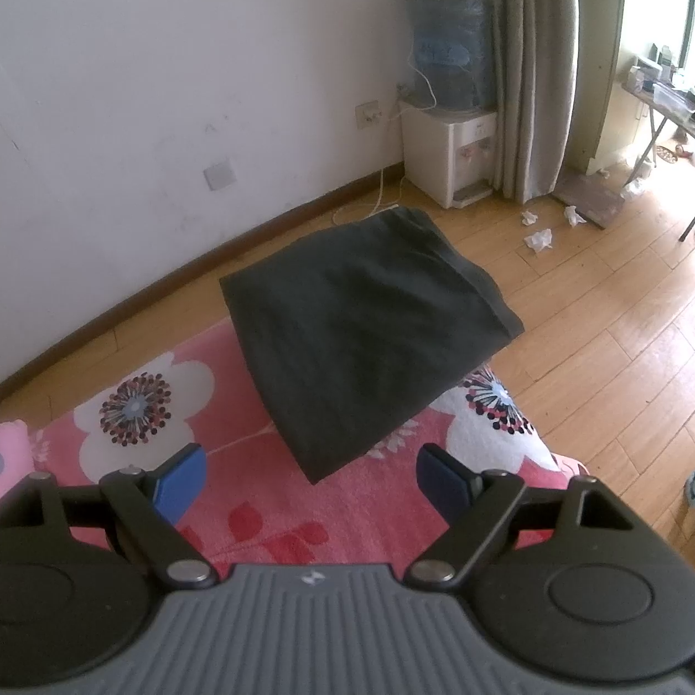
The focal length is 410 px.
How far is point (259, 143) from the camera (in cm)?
109.4
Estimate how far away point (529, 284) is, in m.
1.126
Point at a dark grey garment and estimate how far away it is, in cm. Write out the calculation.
Pixel: (364, 319)
Opposite edges: (257, 388), (466, 260)
Size in pixels = √((466 - 257)² + (388 - 260)²) = 245 px
Physical size ≈ 26.0 cm
Depth = focal length · physical size / size in pixels = 410 · 26.0 / 245 = 43.5 cm
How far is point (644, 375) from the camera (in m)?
0.907
